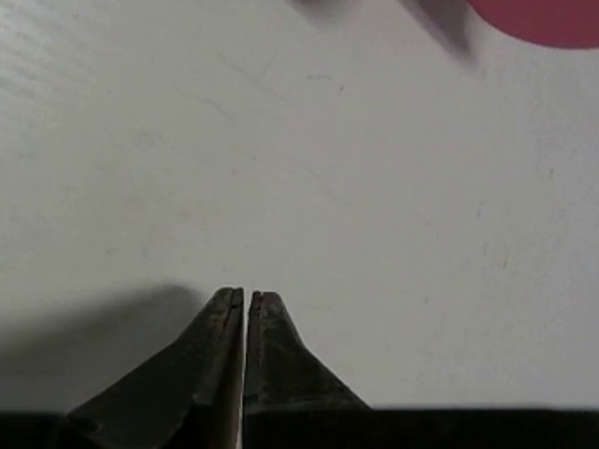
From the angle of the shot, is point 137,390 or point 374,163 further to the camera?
point 374,163

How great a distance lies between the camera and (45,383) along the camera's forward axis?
0.132 meters

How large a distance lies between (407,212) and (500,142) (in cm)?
6.8

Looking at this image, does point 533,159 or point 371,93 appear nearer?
point 371,93

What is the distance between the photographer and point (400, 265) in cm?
22.7

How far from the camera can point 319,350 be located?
0.201 m

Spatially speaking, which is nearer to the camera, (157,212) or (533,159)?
(157,212)

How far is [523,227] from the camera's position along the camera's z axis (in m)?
0.301

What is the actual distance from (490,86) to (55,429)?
0.240 meters

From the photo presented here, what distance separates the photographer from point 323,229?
192mm

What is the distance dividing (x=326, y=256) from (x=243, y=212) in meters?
0.038

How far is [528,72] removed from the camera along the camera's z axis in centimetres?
27.5

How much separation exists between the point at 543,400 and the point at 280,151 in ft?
0.882

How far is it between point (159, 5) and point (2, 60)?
36 mm

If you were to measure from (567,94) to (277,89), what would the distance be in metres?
0.196

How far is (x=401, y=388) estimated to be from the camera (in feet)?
0.803

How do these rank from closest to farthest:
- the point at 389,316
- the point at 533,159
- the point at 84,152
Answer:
the point at 84,152
the point at 389,316
the point at 533,159

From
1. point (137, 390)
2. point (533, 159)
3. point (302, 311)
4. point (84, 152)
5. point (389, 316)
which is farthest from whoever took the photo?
point (533, 159)

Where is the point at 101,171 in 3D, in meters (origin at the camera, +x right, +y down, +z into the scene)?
(-0.040, -0.011, 0.133)

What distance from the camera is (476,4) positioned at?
20.8 centimetres

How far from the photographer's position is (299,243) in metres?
0.185

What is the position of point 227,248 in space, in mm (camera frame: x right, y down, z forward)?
(-18, 6, 164)

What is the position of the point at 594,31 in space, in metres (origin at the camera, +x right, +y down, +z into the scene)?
(0.088, -0.057, 0.202)
